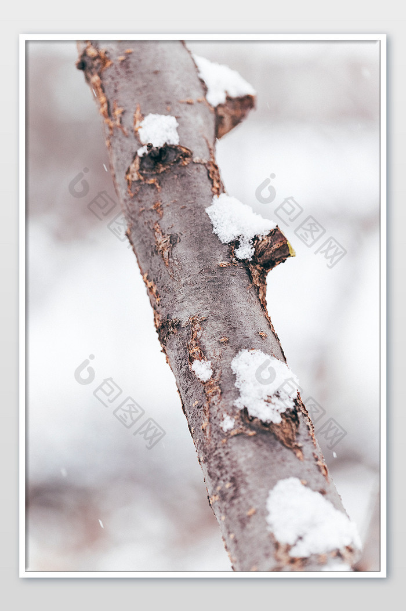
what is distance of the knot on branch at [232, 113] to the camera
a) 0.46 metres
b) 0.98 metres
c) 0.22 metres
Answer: c
